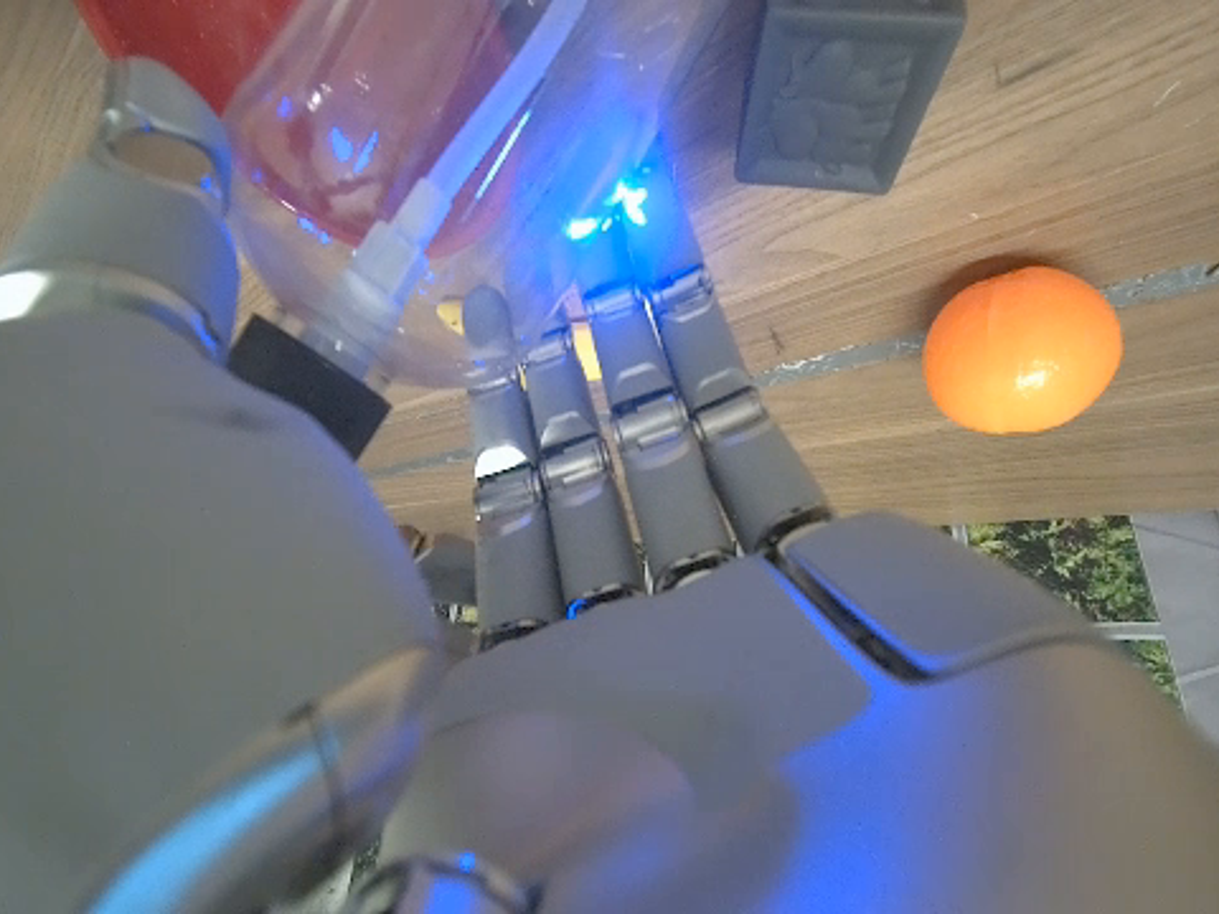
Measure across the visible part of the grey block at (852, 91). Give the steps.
True size ~ 5.6 cm
Edges: (747, 82), (930, 99)
Apparent size = sqrt((930 - 747)**2 + (99 - 82)**2) = 184 px
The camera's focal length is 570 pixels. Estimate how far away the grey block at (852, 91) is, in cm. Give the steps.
Depth = focal length * true size / apparent size = 570 * 5.6 / 184 = 17.3 cm
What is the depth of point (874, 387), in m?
0.382
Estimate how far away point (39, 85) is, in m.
0.310
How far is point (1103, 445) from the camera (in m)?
0.386
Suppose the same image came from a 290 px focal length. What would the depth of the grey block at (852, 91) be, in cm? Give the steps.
Depth = focal length * true size / apparent size = 290 * 5.6 / 184 = 8.8 cm
